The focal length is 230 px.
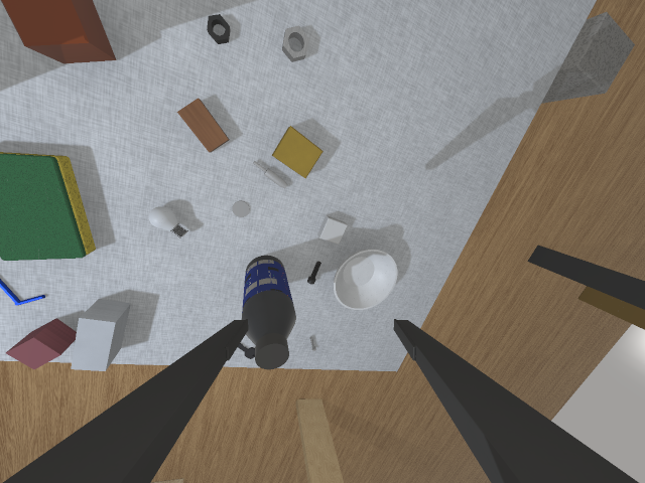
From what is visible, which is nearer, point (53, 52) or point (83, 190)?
point (53, 52)

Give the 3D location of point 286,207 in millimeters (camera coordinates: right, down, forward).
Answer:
(-50, -47, 322)

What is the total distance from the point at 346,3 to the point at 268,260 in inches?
12.42

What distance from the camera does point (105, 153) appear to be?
0.250 m

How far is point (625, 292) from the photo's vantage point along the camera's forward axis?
134.7 centimetres

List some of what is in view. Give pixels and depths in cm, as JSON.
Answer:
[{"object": "coin", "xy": [241, 208], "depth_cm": 30.5}, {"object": "bolt", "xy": [314, 272], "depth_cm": 36.0}, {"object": "bowl", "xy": [365, 279], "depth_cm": 39.8}, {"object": "bottle", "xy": [268, 310], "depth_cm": 23.2}, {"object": "block", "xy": [332, 229], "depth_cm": 33.4}, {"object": "bulb", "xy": [166, 220], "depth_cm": 26.8}]

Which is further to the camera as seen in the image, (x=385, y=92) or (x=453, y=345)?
(x=453, y=345)

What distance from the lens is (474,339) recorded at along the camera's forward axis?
2.019 m

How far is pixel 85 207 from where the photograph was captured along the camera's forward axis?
0.862ft

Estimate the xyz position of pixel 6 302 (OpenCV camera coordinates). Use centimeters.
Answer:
(-37.5, 7.2, 27.6)

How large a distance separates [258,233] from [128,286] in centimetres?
18.0

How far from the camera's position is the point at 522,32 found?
32.0 centimetres

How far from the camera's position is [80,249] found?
255 mm

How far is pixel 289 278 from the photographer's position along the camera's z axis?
0.363 meters

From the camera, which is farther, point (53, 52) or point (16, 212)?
point (16, 212)

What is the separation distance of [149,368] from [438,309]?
1916 mm

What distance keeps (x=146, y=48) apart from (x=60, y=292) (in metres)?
0.300

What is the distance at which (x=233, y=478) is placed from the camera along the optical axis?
184.3 centimetres
